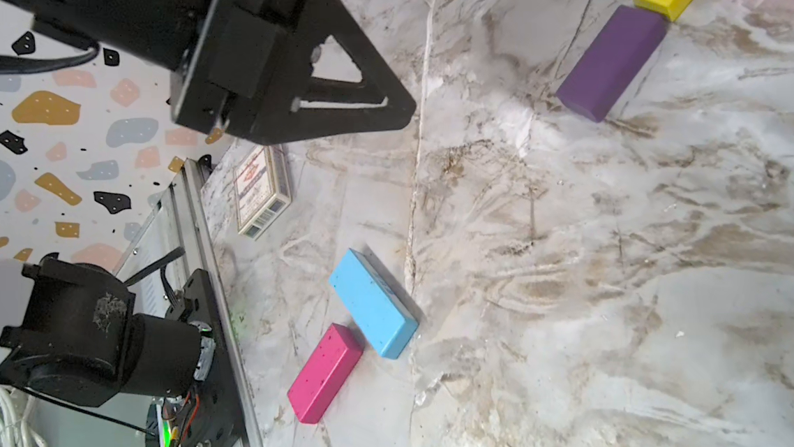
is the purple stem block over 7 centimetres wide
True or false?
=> false
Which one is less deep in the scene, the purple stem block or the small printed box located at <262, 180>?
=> the purple stem block
